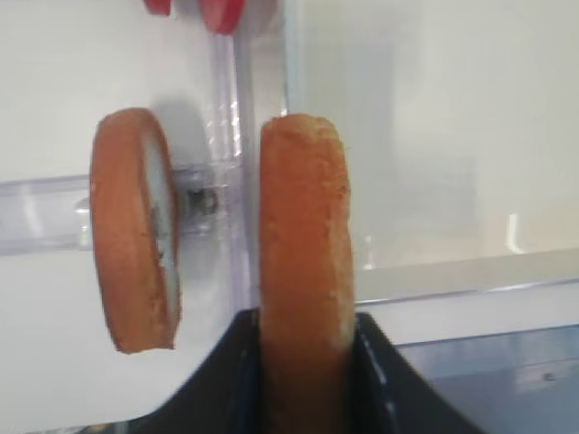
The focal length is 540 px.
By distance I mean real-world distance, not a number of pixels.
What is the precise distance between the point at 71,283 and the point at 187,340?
2.54 inches

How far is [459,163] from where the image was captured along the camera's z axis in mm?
282

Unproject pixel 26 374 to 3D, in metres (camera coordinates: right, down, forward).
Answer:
(-0.133, 0.079, 0.280)

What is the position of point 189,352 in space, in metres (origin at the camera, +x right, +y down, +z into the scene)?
(-0.052, 0.071, 0.289)

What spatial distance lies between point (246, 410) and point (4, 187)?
0.218 m

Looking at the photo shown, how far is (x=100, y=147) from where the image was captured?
18.1 centimetres

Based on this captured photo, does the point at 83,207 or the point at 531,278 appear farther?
the point at 531,278

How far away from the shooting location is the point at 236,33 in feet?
0.831

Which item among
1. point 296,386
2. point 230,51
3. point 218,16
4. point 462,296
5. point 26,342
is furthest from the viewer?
point 462,296

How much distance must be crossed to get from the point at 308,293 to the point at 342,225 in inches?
0.57

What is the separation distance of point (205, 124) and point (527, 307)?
0.204 m

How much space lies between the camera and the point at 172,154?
0.264 m

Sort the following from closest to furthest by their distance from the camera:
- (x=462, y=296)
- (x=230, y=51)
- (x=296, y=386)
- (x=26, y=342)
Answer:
(x=296, y=386)
(x=230, y=51)
(x=26, y=342)
(x=462, y=296)

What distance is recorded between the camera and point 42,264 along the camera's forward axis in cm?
26.9

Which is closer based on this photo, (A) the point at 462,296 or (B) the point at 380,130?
(B) the point at 380,130

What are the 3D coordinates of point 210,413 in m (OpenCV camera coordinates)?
(-0.011, 0.028, 0.078)

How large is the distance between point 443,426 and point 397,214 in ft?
0.711

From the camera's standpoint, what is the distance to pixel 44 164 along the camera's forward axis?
0.849 feet

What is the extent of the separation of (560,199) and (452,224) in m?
0.061

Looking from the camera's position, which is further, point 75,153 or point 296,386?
point 75,153

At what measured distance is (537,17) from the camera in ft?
0.870

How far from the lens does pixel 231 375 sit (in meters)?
0.089

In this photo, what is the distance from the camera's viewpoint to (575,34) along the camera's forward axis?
0.270 m
